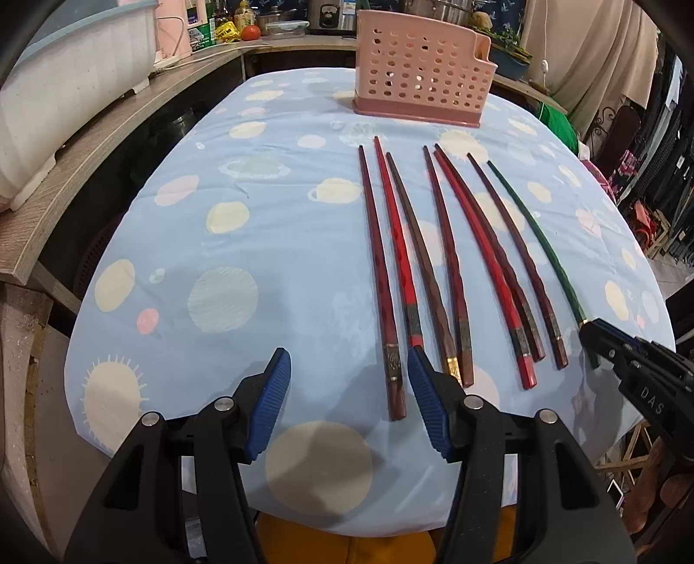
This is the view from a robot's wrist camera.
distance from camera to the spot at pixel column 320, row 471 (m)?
0.104
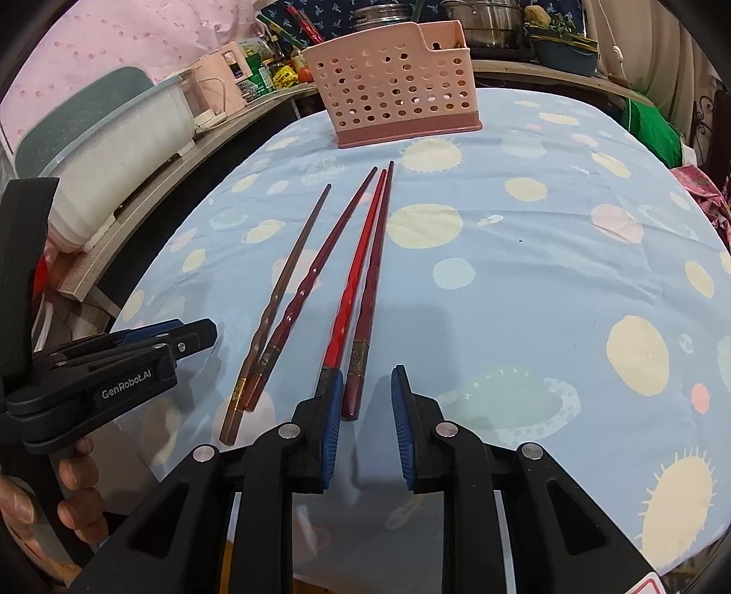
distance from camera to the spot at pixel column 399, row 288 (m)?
0.161
